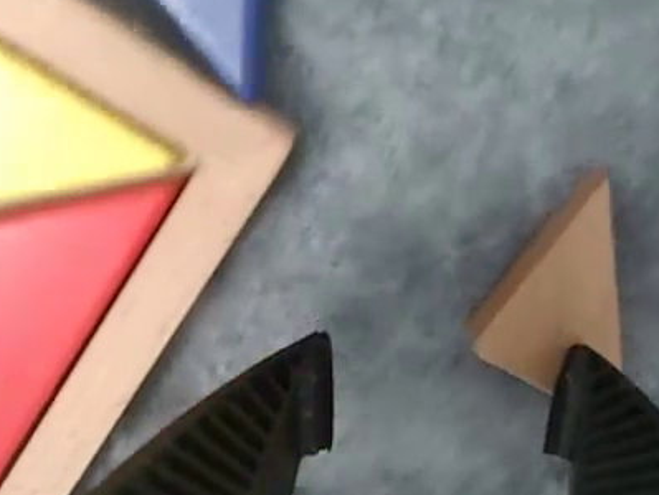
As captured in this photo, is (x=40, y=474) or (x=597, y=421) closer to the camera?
(x=597, y=421)

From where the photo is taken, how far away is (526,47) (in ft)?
0.351

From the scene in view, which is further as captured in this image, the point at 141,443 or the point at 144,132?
the point at 141,443

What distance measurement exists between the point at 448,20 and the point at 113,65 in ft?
0.153

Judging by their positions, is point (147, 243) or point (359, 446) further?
point (359, 446)

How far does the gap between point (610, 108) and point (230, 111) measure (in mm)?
56

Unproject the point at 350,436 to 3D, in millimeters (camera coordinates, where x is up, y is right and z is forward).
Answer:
(-33, 4, 130)

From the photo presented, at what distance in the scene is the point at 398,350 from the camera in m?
0.125

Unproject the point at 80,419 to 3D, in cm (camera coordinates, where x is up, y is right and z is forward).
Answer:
(-2.7, -3.9, 12.0)

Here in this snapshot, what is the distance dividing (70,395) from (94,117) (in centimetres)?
4.4

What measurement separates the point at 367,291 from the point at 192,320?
2.9 centimetres

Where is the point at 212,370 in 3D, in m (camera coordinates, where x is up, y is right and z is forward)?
(-0.020, -0.019, 0.126)

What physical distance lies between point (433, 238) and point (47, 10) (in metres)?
0.063

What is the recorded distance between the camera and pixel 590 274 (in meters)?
0.112

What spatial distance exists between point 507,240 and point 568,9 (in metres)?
0.036

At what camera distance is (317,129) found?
112 mm

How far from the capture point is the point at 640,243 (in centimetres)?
11.7

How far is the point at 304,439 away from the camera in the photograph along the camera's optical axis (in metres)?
0.114

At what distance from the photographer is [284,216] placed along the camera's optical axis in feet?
0.383

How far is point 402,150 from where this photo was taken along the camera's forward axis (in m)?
0.113

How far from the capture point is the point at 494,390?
0.127 metres
